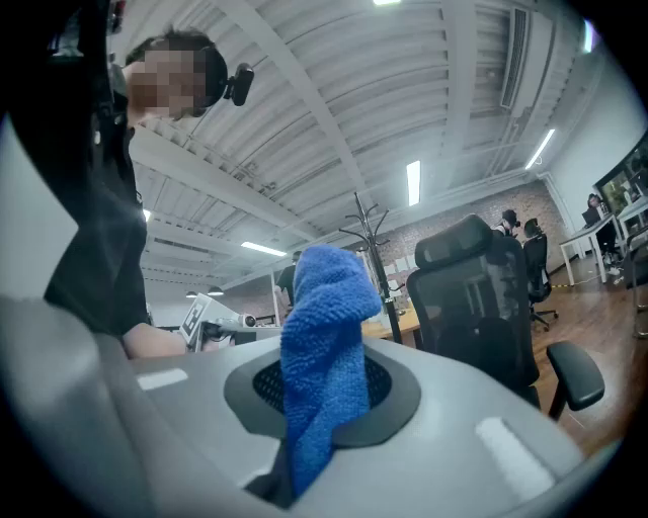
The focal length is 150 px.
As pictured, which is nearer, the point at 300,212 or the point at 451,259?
the point at 451,259

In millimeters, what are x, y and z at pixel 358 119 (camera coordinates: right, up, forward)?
(395, 1584, 1391)

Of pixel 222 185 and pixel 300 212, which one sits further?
pixel 300 212

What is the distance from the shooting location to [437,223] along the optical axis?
2814mm

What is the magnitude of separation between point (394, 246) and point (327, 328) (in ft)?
11.605

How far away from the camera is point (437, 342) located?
0.485 meters

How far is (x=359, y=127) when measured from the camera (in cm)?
149.8

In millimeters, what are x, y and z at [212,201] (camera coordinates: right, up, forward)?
(-1868, 921, 2129)

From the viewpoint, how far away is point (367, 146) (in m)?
1.770

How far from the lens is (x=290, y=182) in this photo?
2.226 metres

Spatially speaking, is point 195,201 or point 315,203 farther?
point 315,203

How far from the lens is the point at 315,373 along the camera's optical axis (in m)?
0.063

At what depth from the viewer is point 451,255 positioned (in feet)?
1.772

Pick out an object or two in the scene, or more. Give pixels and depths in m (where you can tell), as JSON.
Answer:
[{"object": "chair", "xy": [476, 294]}, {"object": "cloth", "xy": [324, 325], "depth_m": 0.067}]

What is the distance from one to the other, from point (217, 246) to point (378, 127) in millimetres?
3881

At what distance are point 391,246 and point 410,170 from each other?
1.916m

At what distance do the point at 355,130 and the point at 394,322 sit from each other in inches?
80.67

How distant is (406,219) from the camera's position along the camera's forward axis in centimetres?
307.6
